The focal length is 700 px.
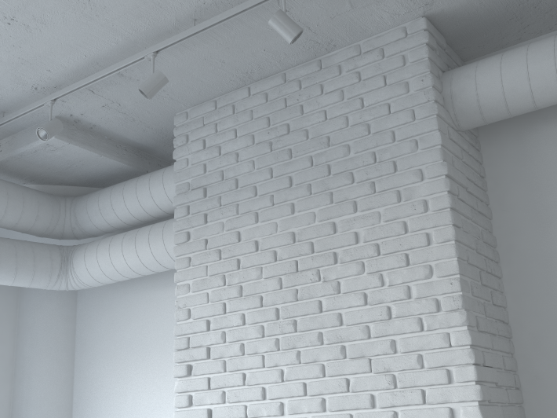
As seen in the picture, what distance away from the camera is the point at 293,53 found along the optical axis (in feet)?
12.2

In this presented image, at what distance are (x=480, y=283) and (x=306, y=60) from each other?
58.5 inches

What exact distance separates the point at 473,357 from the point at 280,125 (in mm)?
1585

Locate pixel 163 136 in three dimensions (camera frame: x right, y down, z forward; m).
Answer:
(-0.77, -0.48, 4.61)

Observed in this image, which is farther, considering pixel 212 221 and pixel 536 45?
pixel 212 221

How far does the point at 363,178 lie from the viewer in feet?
11.2

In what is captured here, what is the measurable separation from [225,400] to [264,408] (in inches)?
10.3

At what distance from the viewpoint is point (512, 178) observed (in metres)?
3.60

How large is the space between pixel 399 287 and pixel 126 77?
1.89 m

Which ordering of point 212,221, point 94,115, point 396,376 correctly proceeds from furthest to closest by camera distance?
point 94,115 → point 212,221 → point 396,376

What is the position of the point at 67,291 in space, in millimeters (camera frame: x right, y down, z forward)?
(-1605, 630, 5264)

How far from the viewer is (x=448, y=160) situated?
10.7ft

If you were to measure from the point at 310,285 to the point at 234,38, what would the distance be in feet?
4.29

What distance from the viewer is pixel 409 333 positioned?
311 cm

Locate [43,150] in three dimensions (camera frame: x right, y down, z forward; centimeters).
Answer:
(-150, -37, 437)

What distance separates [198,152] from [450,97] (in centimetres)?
151

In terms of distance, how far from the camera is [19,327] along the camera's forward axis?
516 centimetres

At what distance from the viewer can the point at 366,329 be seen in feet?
10.6

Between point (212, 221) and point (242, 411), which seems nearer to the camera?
point (242, 411)

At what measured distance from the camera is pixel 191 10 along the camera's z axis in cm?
327

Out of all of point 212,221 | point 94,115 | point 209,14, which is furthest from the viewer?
point 94,115

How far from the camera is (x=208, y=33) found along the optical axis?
347cm

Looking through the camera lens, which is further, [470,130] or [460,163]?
[470,130]
